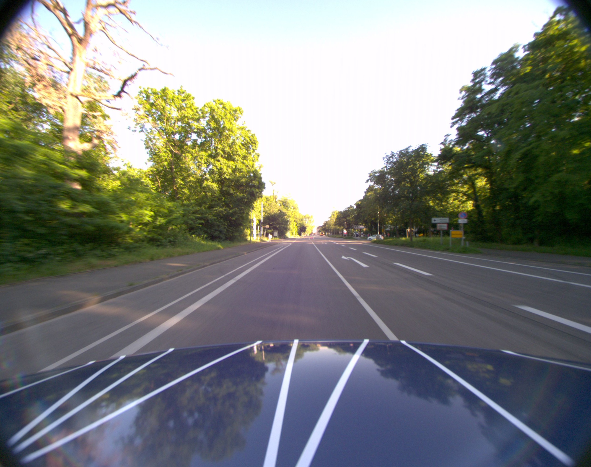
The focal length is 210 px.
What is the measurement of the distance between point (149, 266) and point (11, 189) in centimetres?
524

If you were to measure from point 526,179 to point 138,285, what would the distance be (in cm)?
2484

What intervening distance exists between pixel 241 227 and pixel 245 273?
25095mm

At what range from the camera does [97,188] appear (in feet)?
35.9

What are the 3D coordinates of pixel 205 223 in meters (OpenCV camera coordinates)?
(-11.91, -1.58, 27.19)

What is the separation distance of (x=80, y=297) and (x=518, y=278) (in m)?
14.1

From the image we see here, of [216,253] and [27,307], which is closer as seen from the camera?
[27,307]

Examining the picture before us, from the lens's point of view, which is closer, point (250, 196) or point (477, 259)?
point (477, 259)

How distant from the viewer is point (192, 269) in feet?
32.7

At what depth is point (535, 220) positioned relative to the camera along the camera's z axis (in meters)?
15.1

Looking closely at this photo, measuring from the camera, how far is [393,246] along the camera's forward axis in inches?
1020

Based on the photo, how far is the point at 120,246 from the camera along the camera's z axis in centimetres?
1115

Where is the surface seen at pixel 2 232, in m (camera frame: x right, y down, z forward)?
(-10.14, -0.13, 7.15)

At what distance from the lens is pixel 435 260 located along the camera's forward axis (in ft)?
40.8

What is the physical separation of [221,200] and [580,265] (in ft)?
98.1

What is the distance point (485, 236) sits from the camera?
24.0 metres

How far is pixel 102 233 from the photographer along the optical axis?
1054 centimetres

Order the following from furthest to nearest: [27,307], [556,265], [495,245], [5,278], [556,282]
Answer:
[495,245] → [556,265] → [556,282] → [5,278] → [27,307]

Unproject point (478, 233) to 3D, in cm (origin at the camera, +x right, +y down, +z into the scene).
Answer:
(2112, -31, 2404)

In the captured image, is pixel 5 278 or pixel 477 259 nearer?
pixel 5 278

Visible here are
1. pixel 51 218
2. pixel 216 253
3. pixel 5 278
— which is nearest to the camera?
pixel 5 278

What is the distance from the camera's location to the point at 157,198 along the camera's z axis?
14518 millimetres

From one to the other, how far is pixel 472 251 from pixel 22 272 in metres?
24.8
